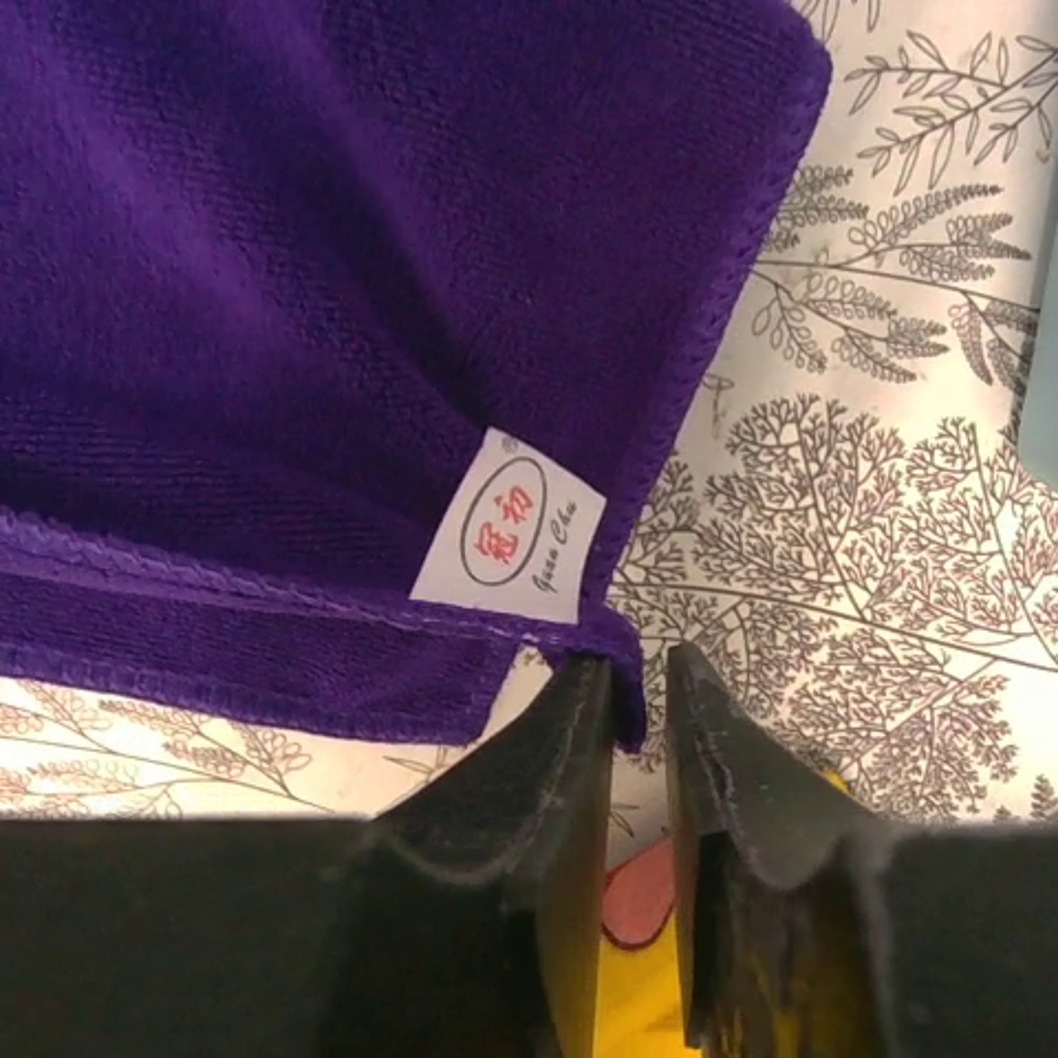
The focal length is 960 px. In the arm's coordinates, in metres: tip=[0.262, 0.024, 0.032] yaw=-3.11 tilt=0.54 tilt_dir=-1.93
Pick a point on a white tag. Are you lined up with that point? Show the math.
White tag: pixel (508, 552)
Where the gripper would land: (609, 587)
Offset right in the picture ≈ -0.019 m
Offset up in the picture ≈ 0.013 m
Picture right, in the arm's axes = (cos(yaw), sin(yaw)) = (cos(-3.11), sin(-3.11)) = (-1.000, -0.032)
Picture up, in the arm's axes = (-sin(yaw), cos(yaw)) = (0.032, -1.000)
Move = offset right * picture right + offset up * picture up = -0.019 * (-1.000, -0.032) + 0.013 * (0.032, -1.000) = (0.019, -0.012) m
Goal = tip + move = (0.262, 0.024) + (0.019, -0.012) = (0.281, 0.012) m
Length of the move = sqrt(0.019^2 + (-0.012)^2) = 0.022 m
Lined up (within 0.02 m)? 0.022 >= 0.02, so no
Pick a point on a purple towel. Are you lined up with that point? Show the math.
Purple towel: pixel (157, 263)
Where the gripper would land: (609, 587)
Offset right in the picture ≈ -0.067 m
Offset up in the picture ≈ 0.057 m
Picture right, in the arm's axes = (cos(yaw), sin(yaw)) = (cos(-3.11), sin(-3.11)) = (-1.000, -0.032)
Picture up, in the arm's axes = (-sin(yaw), cos(yaw)) = (0.032, -1.000)
Move = offset right * picture right + offset up * picture up = -0.067 * (-1.000, -0.032) + 0.057 * (0.032, -1.000) = (0.069, -0.055) m
Goal = tip + move = (0.262, 0.024) + (0.069, -0.055) = (0.331, -0.031) m
Length of the move = sqrt(0.069^2 + (-0.055)^2) = 0.088 m
Lined up (within 0.02 m)? 0.088 >= 0.02, so no
